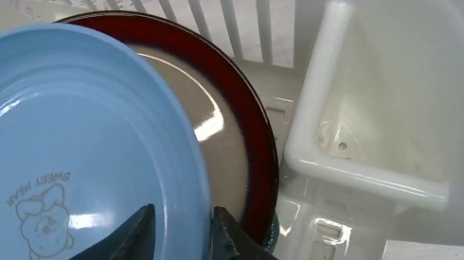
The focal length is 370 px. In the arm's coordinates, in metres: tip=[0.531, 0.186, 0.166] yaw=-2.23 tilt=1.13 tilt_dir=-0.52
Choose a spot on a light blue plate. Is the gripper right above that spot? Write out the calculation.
Light blue plate: pixel (50, 131)
Going straight down, the gripper lands at: (187, 217)
Error right in the image ~ -0.074 m
Error up in the image ~ 0.044 m
Image right, in the arm's axes = (cos(yaw), sin(yaw)) = (cos(-2.23), sin(-2.23)) = (-0.612, -0.790)
Image up, in the arm's axes = (-sin(yaw), cos(yaw)) = (0.790, -0.612)
Move = error right * image right + error up * image up = -0.074 * (-0.612, -0.790) + 0.044 * (0.790, -0.612) = (0.080, 0.032) m
New position = tip + move = (0.531, 0.186) + (0.080, 0.032) = (0.611, 0.218) m
Distance to move = sqrt(0.080**2 + 0.032**2) = 0.086 m
Lined up (within 0.02 m)? 0.086 >= 0.02, so no
